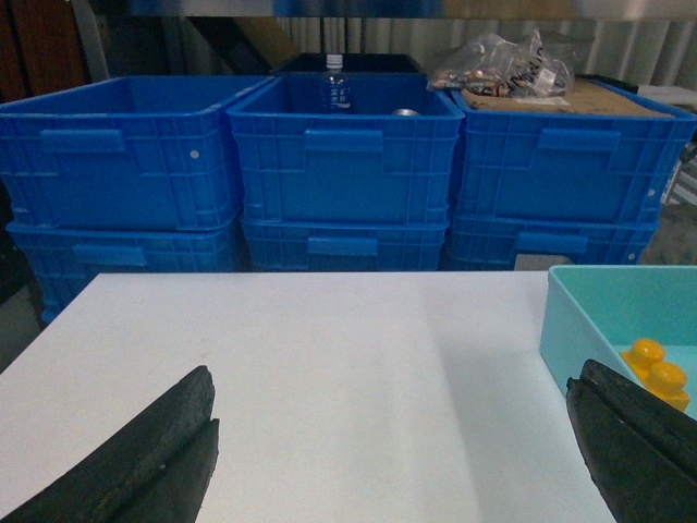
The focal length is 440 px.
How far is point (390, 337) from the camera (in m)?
0.51
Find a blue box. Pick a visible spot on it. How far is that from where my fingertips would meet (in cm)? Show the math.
Where the fingertips would meet: at (396, 372), depth ≈ 10.0 cm
Blue box: at (366, 166), depth ≈ 60.0 cm
Forward = object depth − fingertip depth = 60.0 − 10.0 = 50.0 cm
Right of the fingertips ≈ 0.2 cm
Down from the fingertips ≈ -16.8 cm
Distance = √(forward² + right² + down²) = √(50.0² + 0.2² + (-16.8)²) = 52.7 cm
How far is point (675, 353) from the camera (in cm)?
47.0
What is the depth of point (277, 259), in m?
0.68
